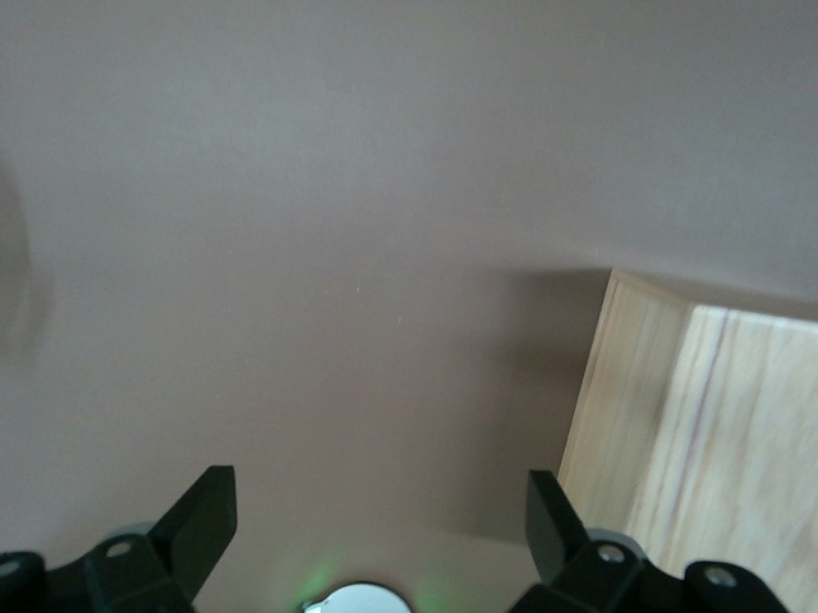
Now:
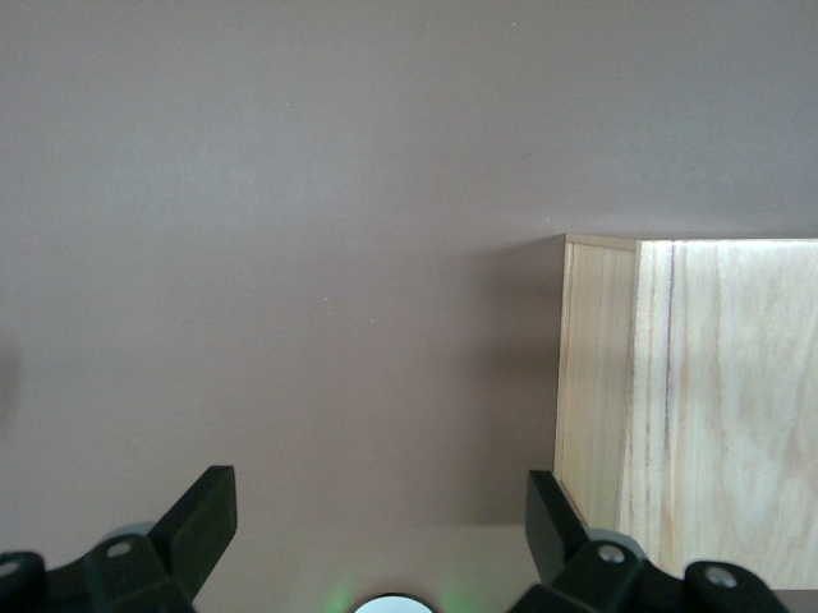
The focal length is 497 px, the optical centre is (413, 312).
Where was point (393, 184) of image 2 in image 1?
[446, 187]
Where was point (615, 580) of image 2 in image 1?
on the gripper
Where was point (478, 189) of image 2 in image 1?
[532, 208]
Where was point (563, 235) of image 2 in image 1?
[608, 269]
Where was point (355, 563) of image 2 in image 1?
[341, 548]
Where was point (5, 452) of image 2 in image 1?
[26, 380]
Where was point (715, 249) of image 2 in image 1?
[769, 327]
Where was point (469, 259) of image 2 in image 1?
[509, 276]
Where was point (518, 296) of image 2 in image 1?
[550, 322]
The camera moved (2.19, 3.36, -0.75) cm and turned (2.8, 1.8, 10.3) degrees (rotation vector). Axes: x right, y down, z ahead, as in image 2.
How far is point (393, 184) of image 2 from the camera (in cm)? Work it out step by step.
In image 1: (446, 187)
Lens distortion: small
Without the rotation = (446, 187) rotated by (-2.8, -1.8, -10.3) degrees = (410, 210)
Parallax in y = 210 - 184 = 26 px
Pixels from centre = 210 - 312 = -102 px
Depth = (focal length * move down - pixels from centre * move ahead) / parallax = (497 * 3.36 - (-102) * (-0.75)) / 26 = (1669.92 - 76.5) / 26 = 1593.42 / 26 = 61.3 cm
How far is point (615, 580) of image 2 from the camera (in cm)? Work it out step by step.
In image 1: it moves with the camera, so can't triangulate
Depth: about 9.7 cm
